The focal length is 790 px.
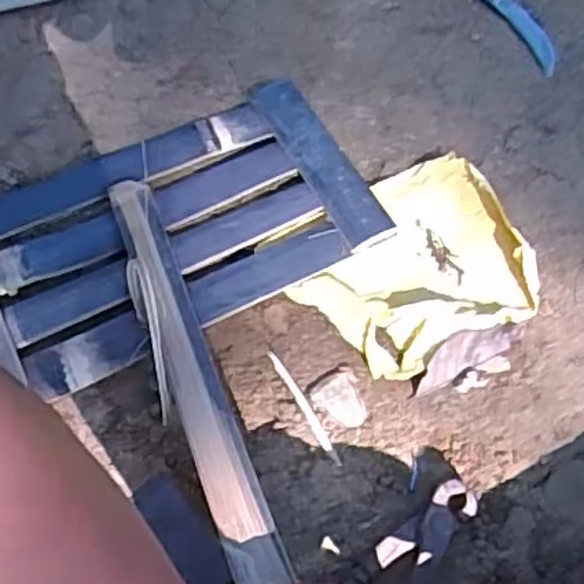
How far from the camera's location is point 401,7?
0.704m

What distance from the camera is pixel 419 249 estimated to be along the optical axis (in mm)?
601

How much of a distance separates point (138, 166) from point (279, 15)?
214 millimetres

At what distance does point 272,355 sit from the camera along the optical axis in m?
0.543

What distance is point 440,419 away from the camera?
20.64 inches

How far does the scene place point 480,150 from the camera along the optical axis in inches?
24.58

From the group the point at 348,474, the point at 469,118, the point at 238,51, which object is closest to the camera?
the point at 348,474

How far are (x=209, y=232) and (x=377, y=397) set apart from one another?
0.176m

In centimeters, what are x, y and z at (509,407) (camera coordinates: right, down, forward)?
(14.6, 7.7, 51.9)

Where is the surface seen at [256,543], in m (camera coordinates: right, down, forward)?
(-0.019, 0.135, 0.431)

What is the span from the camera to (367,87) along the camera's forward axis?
666 mm

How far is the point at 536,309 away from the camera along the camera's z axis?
21.48 inches

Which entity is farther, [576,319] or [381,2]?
[381,2]

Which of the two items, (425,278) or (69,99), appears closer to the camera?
(425,278)

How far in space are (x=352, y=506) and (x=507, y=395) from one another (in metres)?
0.129

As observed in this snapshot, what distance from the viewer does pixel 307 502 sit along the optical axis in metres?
0.503

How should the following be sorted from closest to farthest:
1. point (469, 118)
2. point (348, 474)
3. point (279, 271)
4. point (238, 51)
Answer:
point (348, 474)
point (279, 271)
point (469, 118)
point (238, 51)

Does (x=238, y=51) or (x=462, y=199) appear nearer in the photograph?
(x=462, y=199)

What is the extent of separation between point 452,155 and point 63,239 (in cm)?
30.3

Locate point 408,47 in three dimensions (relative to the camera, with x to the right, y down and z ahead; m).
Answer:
(0.102, -0.213, 0.676)

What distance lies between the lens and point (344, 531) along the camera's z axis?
0.492m

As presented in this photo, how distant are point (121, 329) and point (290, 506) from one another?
0.168 m

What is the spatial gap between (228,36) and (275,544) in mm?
472
